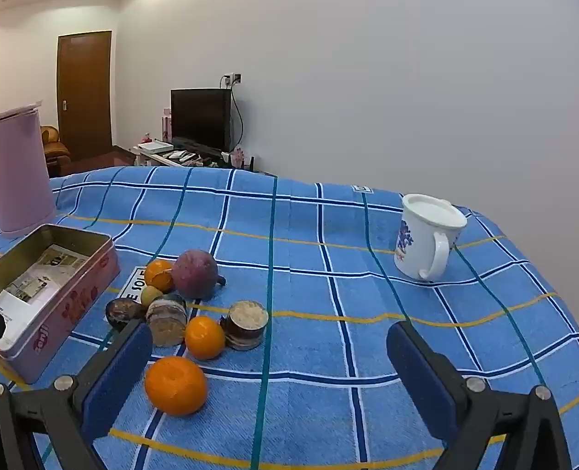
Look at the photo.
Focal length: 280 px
Of the spot at pixel (228, 337) and the spot at pixel (162, 291), the camera is farther from the spot at pixel (162, 291).
The spot at pixel (171, 78) has a depth from the camera of 2.21 m.
Measured from the camera, the spot at pixel (361, 317) is 0.29 m away.
Measured from the camera, the spot at pixel (171, 11) is 1.92 m away.
